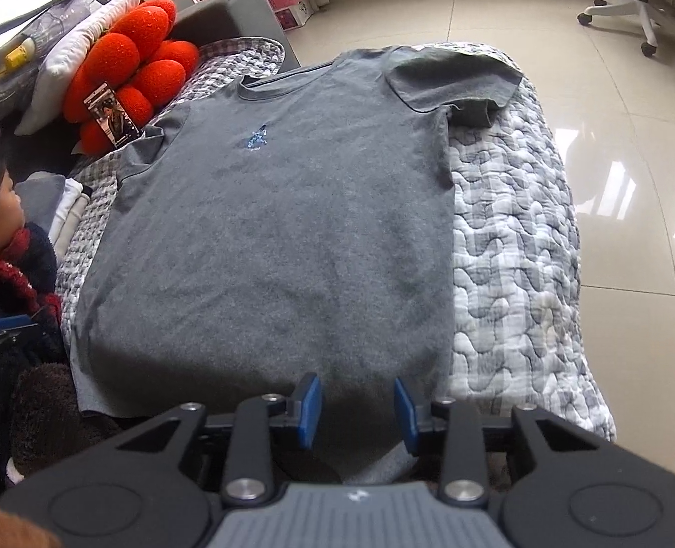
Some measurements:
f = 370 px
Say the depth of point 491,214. around 271 millimetres
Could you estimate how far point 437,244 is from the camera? around 271 millimetres
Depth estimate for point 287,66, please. around 884 millimetres
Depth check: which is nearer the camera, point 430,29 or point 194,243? point 194,243
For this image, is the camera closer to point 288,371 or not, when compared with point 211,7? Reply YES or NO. YES
